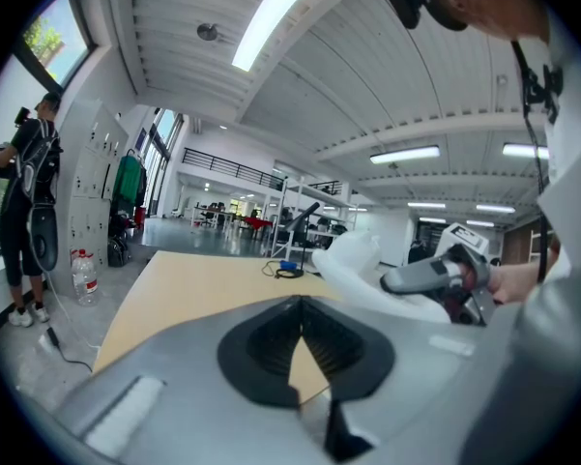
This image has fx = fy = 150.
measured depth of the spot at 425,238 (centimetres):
437
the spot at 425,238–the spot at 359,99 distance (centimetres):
574
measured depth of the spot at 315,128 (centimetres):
201
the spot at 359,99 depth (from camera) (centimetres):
123
